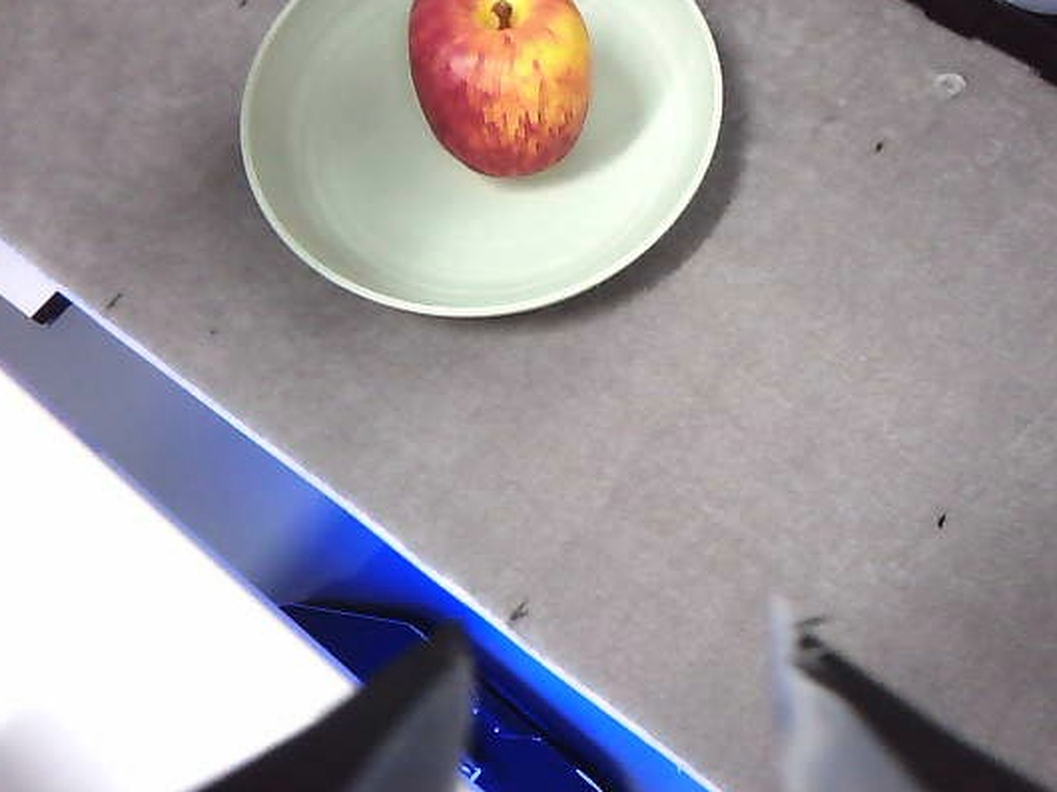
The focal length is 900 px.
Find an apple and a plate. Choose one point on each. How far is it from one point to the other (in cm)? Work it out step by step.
Apple: at (503, 80), depth ≈ 32.6 cm
Plate: at (355, 186), depth ≈ 38.5 cm
Difference in the image plane ≈ 7.4 cm
Depth difference = 38.5 − 32.6 = 5.9 cm
Distance = √(difference in the image plane² + depth difference²) = √(7.4² + 5.9²) = 9.5 cm
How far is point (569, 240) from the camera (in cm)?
37.7
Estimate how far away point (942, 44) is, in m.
0.402
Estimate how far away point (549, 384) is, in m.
0.363
